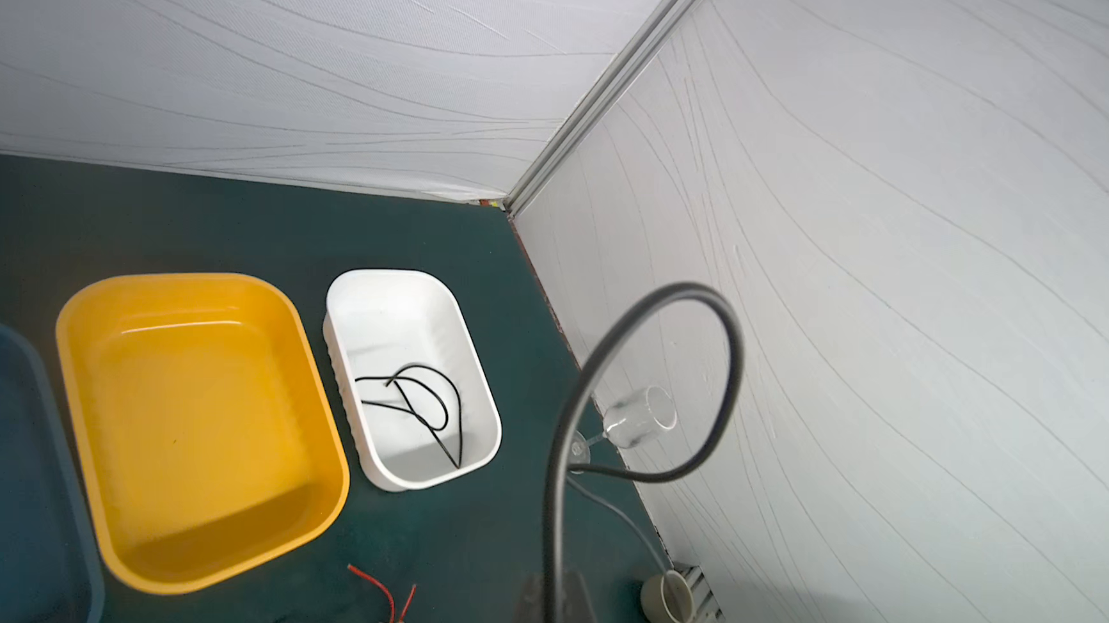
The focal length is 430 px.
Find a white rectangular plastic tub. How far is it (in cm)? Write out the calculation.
Position in the image: (395, 320)
Endpoints: (341, 393), (476, 353)
Size in the image = √((476 - 341)² + (393 - 353)²) = 141 px
Real size ≈ 16.9 cm
Distance from the camera = focal length × real size / size in the image = 430 × 16.9 / 141 = 51.5 cm
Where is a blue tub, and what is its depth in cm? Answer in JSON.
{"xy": [37, 608], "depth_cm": 29.5}
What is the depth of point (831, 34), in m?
0.515
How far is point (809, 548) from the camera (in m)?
0.617
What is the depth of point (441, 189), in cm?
75.2
